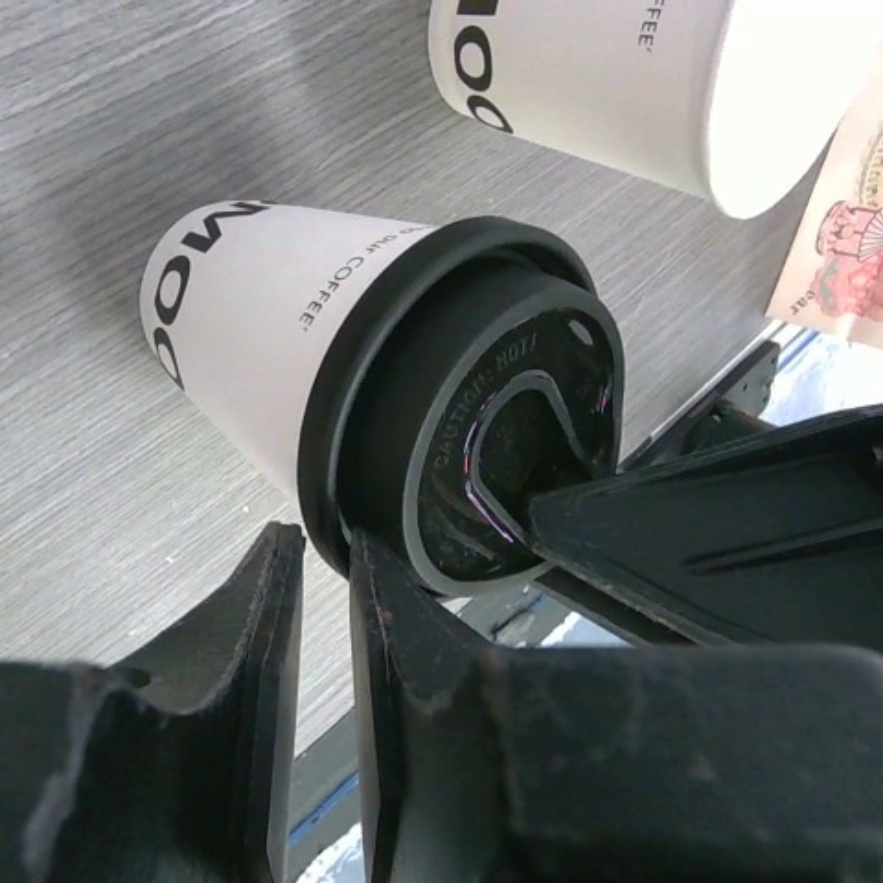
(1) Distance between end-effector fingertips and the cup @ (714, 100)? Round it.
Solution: 0.14m
